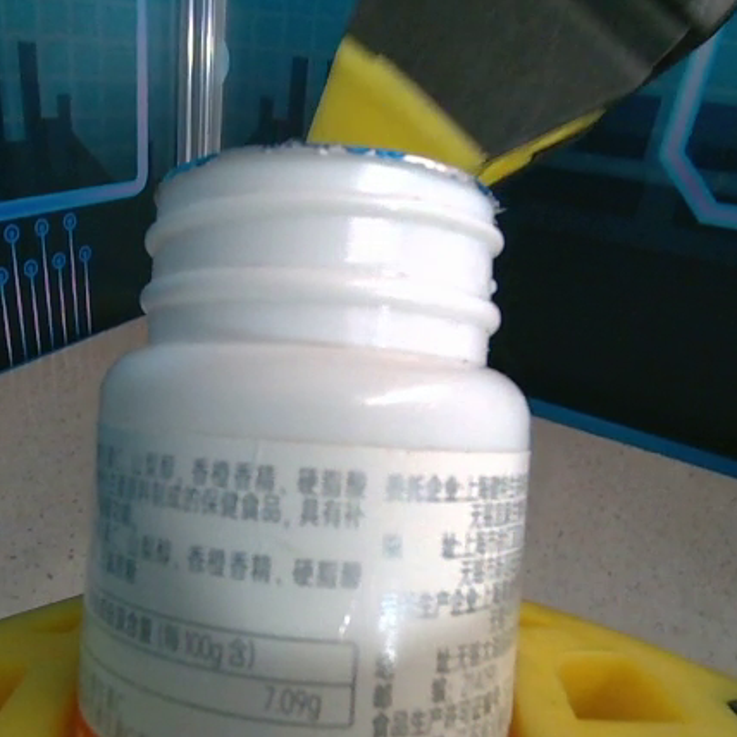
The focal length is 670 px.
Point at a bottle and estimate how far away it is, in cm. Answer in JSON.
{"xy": [309, 532], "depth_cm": 5.0}
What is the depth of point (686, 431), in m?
0.64
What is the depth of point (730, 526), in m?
0.52
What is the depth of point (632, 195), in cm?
59.7
